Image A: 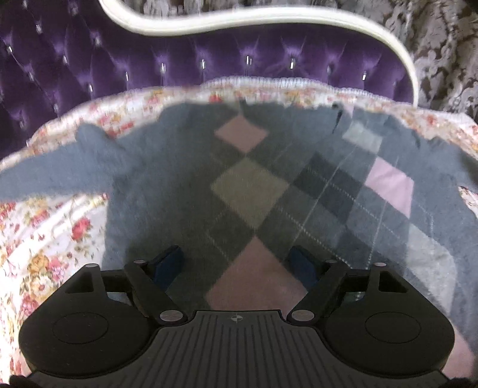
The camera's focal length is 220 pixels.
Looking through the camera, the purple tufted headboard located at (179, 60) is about 0.40m away.
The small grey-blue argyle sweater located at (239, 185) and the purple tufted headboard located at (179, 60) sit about 0.38m from each other.
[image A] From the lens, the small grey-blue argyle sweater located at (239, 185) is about 0.19m away.
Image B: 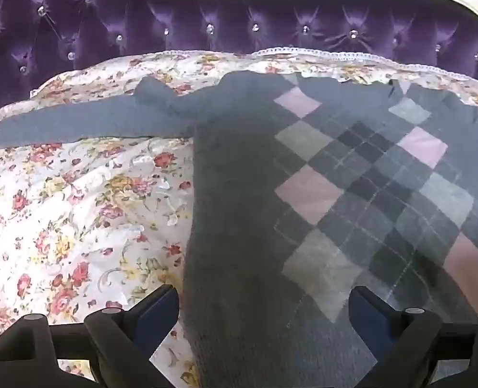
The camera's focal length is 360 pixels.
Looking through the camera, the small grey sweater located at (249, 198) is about 0.32m away.
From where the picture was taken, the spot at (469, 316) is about 0.21m away.
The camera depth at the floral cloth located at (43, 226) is 0.33m.
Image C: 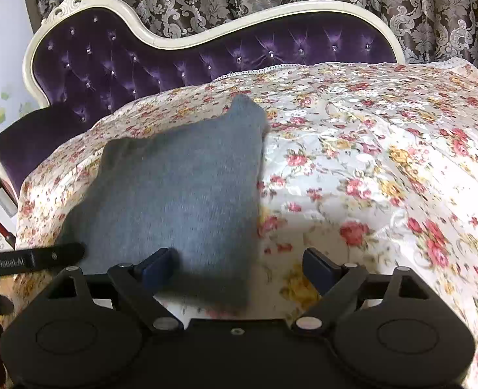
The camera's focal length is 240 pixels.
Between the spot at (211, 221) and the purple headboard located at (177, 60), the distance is 0.70m.
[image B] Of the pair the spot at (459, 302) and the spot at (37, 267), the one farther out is the spot at (37, 267).
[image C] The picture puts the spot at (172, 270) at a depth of 0.13m.
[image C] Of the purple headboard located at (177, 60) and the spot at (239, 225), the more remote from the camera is the purple headboard located at (177, 60).
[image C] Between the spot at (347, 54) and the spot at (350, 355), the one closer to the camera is the spot at (350, 355).
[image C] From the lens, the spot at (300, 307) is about 0.13m away.
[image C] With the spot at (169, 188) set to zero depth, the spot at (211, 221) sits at -0.03m.
